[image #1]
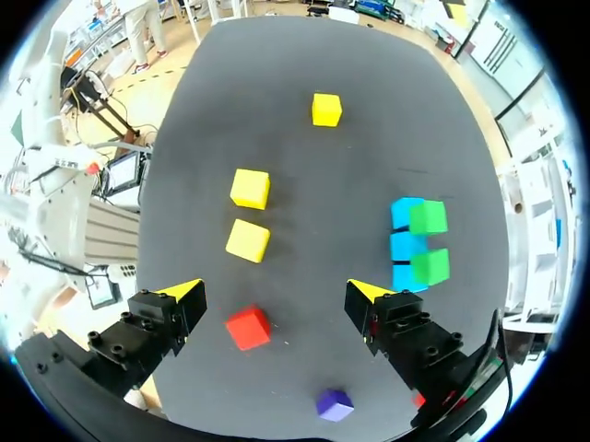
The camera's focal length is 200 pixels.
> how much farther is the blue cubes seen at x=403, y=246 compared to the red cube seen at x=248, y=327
24mm
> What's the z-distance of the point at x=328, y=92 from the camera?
240mm
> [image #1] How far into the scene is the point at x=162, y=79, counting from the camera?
1294mm
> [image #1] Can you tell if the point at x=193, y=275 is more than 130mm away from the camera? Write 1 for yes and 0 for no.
1
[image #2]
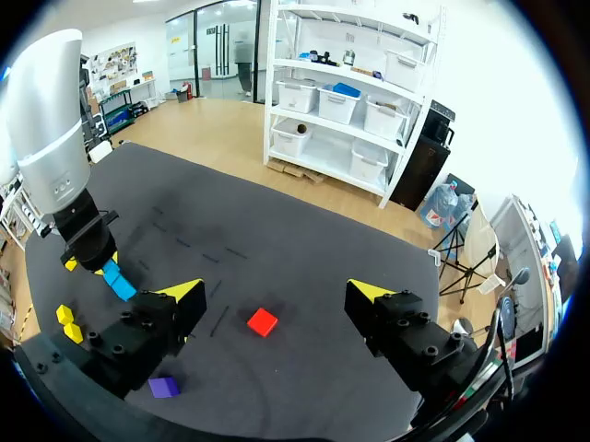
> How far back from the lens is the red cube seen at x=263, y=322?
229mm
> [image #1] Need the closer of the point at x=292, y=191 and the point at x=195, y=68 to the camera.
The point at x=292, y=191
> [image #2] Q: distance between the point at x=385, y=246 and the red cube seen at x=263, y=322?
283mm
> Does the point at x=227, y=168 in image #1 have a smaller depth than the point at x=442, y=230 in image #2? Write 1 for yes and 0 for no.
1
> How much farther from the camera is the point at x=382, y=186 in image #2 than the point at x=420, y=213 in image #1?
1303mm
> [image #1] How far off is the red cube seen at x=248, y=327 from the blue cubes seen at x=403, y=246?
169mm
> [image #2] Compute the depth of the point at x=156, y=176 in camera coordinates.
464mm
